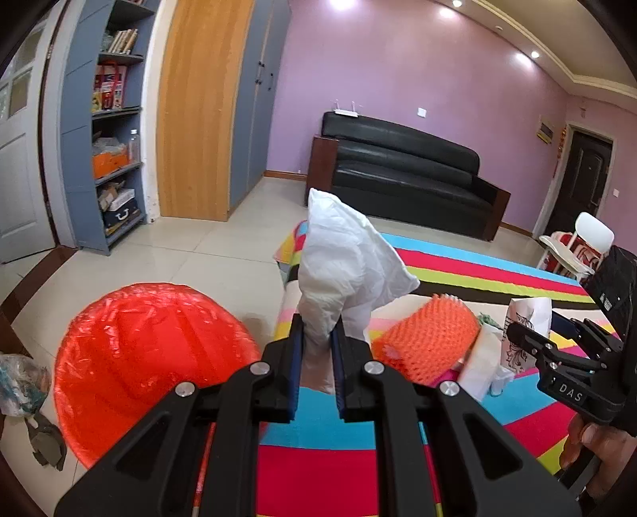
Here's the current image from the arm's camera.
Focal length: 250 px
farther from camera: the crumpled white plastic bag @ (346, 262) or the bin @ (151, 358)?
the bin

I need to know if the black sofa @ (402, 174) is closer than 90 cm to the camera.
nope

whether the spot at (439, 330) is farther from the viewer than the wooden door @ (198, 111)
nope

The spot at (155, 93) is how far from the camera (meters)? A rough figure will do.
0.93 m

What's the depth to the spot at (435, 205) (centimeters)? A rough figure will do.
177 cm

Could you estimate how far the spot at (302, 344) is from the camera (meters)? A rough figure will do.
0.10 m

